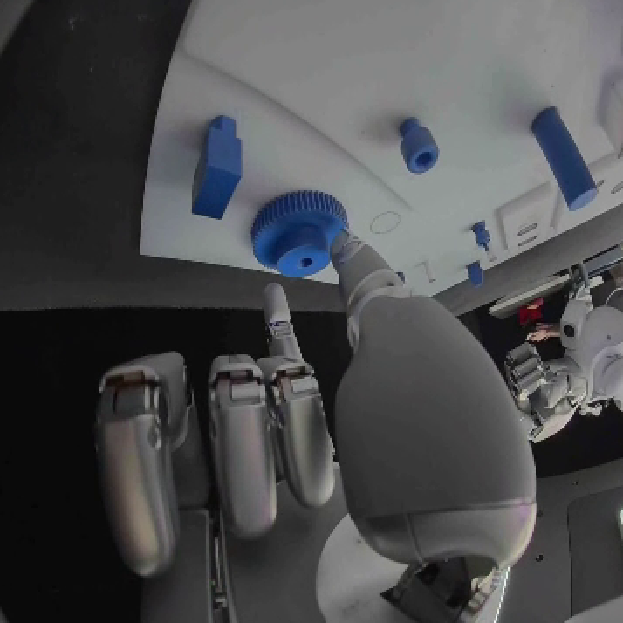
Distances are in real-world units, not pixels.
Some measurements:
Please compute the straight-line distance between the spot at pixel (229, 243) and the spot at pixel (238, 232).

From the spot at pixel (229, 243) to the spot at pixel (238, 232) it is 1.1cm.

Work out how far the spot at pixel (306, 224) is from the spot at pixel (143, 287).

The vector from the spot at pixel (306, 224) to the spot at pixel (143, 287) has a length of 13.8cm.

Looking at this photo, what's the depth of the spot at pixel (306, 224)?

Measured from the camera, the spot at pixel (306, 224) is 12.5cm away.

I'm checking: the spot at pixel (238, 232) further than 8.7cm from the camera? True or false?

true

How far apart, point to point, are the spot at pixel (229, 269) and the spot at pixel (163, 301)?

The real-world distance between the spot at pixel (229, 269) and the spot at pixel (163, 301) is approximately 7.3cm.

